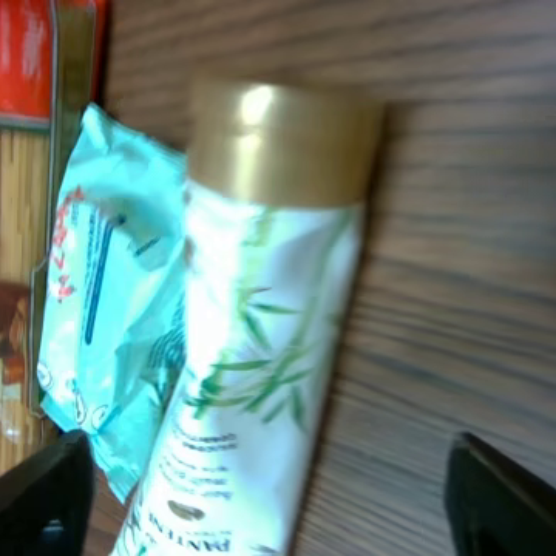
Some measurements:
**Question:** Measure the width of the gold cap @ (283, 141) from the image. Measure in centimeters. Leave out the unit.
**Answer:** 2.6

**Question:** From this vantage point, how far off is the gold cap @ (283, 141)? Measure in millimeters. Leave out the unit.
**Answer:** 112

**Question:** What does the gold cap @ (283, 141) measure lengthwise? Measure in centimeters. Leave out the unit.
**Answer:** 4.5

